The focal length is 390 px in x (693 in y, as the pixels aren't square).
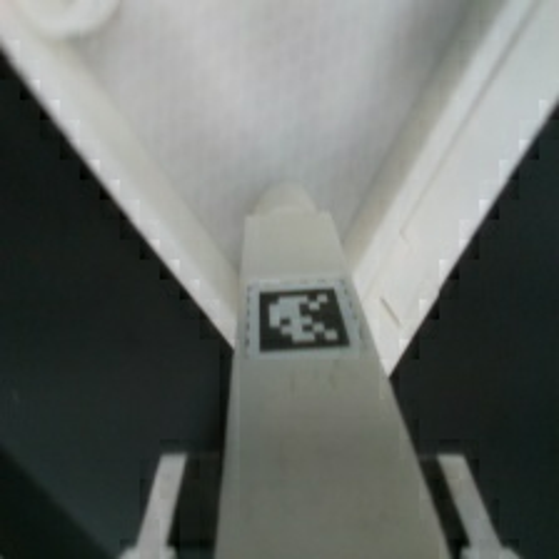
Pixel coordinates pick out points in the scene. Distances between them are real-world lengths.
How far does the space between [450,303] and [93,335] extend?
16.5 cm

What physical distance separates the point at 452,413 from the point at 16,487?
219mm

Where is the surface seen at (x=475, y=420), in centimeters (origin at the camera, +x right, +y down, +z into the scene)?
(9.5, 4.1, 19.7)

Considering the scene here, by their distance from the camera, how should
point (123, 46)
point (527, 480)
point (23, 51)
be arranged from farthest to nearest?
point (527, 480) → point (123, 46) → point (23, 51)

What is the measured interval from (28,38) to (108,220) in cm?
5.3

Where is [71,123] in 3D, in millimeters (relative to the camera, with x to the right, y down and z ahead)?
(-72, -29, 134)

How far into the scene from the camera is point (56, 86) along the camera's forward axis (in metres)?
0.13

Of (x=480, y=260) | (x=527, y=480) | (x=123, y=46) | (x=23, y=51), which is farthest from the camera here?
(x=527, y=480)

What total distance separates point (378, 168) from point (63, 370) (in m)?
0.15

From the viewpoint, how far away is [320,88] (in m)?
0.16

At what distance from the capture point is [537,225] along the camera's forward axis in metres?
0.18

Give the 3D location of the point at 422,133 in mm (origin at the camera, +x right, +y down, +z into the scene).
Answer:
(53, -30, 151)

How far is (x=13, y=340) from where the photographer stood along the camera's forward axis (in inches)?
7.14

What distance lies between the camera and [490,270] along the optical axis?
182 mm

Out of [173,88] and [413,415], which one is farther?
[413,415]

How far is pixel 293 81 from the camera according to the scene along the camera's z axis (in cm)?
16.1

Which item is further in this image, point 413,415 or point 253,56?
point 413,415

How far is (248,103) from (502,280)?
0.12m

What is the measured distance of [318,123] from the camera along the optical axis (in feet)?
0.54

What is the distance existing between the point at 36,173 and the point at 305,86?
4.54 inches

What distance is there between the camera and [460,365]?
19.1 cm

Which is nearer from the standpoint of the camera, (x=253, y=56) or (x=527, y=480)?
(x=253, y=56)

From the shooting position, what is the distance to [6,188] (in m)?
0.17
